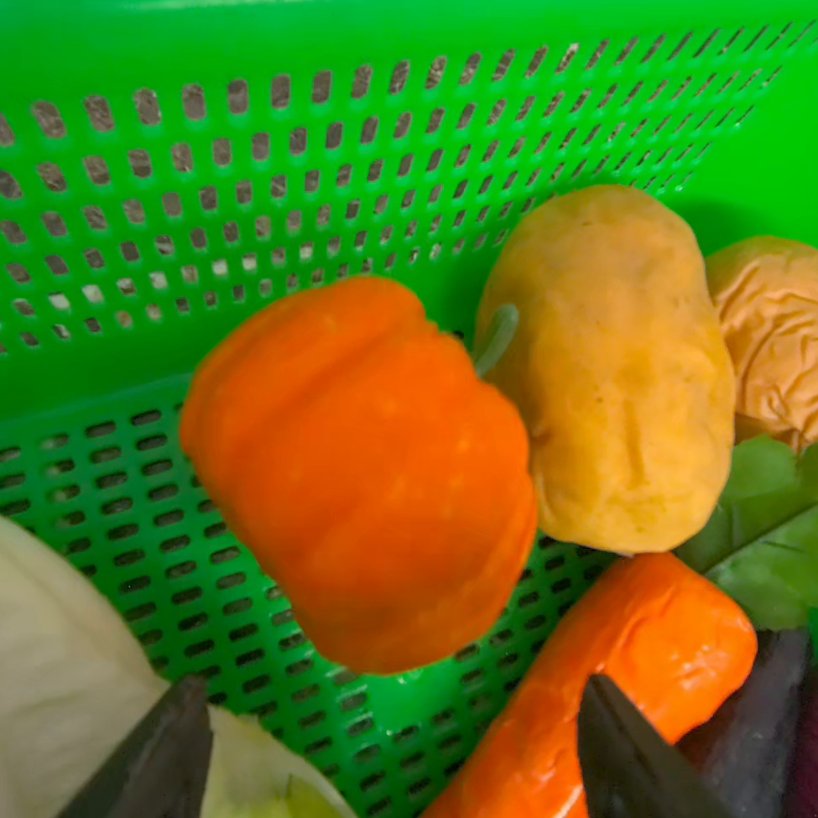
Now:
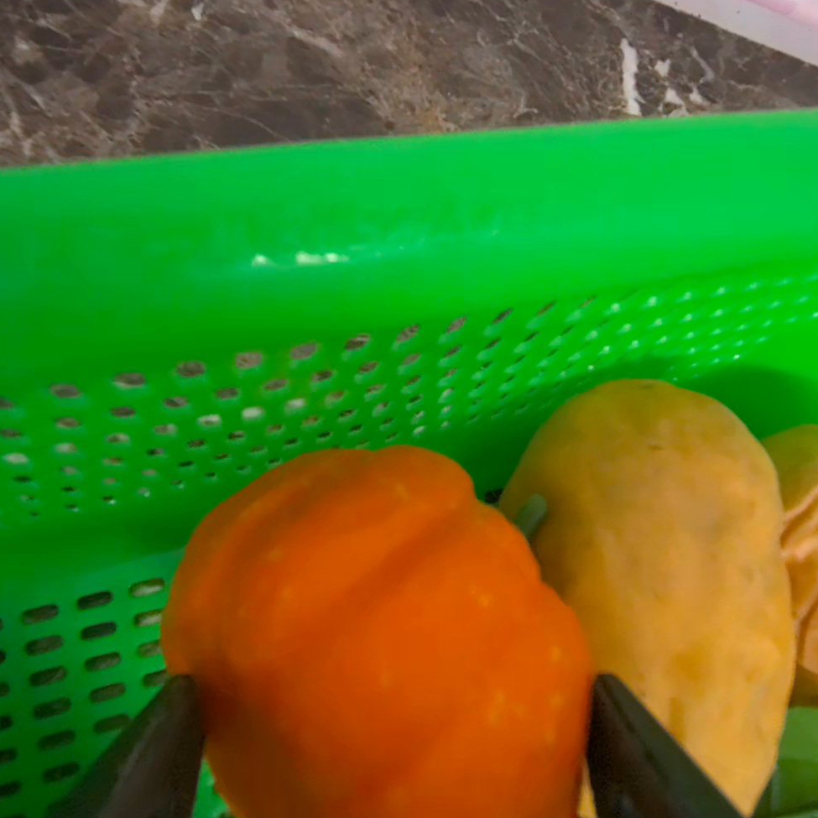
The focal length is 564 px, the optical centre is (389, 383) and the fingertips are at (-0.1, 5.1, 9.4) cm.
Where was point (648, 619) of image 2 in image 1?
[595, 345]
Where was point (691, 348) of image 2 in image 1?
[633, 158]
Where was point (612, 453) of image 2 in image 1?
[554, 237]
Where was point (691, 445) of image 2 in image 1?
[615, 217]
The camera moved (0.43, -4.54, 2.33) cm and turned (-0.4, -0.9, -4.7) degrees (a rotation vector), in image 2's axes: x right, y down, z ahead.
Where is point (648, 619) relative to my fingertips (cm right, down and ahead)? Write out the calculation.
Same point in image 1: (595, 345)
Lens distortion: small
With the camera's turn undone = (595, 345) rotated by (0.4, 0.9, 4.7) degrees = (608, 358)
Parallax in y = 358 - 619 = -261 px
Pixels from centre = 358 - 383 = -25 px
Depth = (focal length · move down - pixels from centre · move ahead) / parallax = (564 · (-4.54) - (-25) · 2.33) / (-261) = (-2560.56 - (-58.25)) / (-261) = -2502.31 / (-261) = 9.6 cm
Right of the camera ≈ 4.4 cm
Down from the camera ≈ 3.8 cm
Offset = (right, down, depth) - fingertips = (4.4, 3.8, 9.6) - (-0.1, 5.1, 9.4) = (4.5, -1.3, 0.2) cm
Would the fingertips close on that exact spot? maybe
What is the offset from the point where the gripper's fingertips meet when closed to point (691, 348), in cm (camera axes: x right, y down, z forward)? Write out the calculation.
Same point in image 1: (633, 158)
Lens distortion: small, but non-square pixels can throw off triangulation
Estimated depth ≈ 12.9 cm
Right of the camera = (x - centre x) · depth / focal length = (691 - 389) · 12.9 / 564 = 6.9 cm
Down from the camera = (y - centre y) · depth / focal length = (348 - 383) · 12.9 / 564 = -0.8 cm
Offset = (right, down, depth) - fingertips = (6.9, -0.8, 12.9) - (-0.1, 5.1, 9.4) = (7.0, -5.9, 3.5) cm
Would the fingertips close on that exact spot? no
